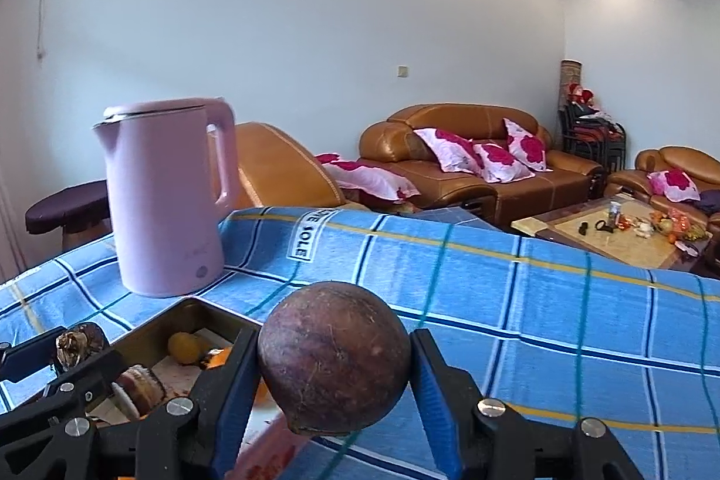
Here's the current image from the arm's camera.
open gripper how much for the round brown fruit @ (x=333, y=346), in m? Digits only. 0.044
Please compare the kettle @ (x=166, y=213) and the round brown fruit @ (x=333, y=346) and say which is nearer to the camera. round brown fruit
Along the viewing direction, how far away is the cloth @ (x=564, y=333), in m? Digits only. 0.272
